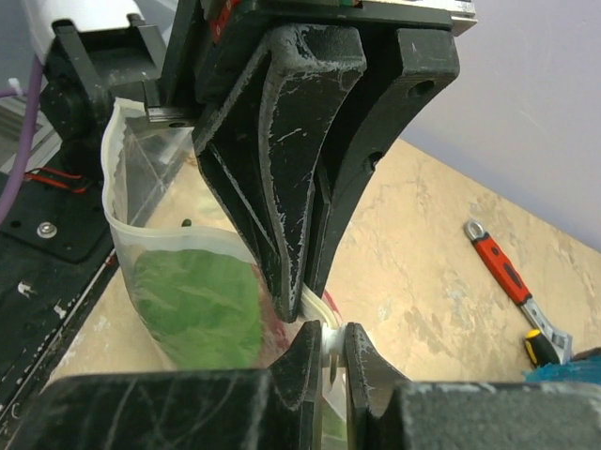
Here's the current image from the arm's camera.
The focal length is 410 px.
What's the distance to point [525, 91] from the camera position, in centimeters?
52.1 cm
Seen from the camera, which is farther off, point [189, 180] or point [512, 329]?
point [512, 329]
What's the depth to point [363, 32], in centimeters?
9.7 cm
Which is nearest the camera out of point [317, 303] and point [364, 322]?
point [317, 303]
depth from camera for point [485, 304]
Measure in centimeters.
51.0 cm
